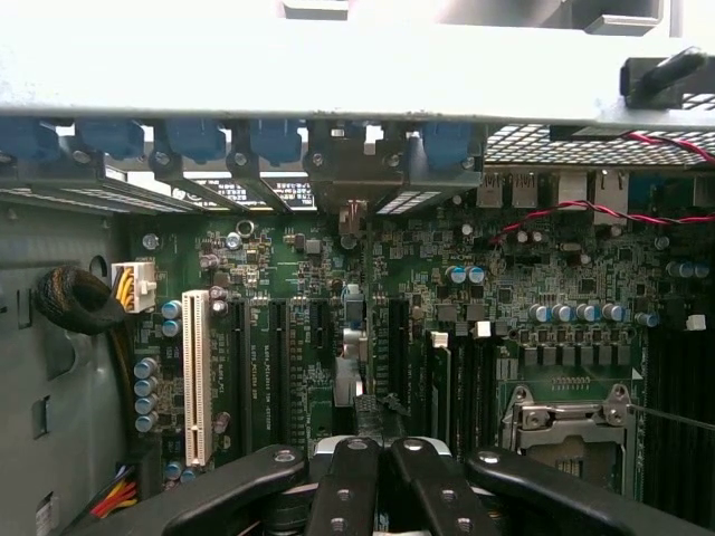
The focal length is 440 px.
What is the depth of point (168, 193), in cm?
16.2
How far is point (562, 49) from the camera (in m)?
0.078
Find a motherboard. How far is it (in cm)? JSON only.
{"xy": [487, 334], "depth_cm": 21.5}
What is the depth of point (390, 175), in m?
0.118
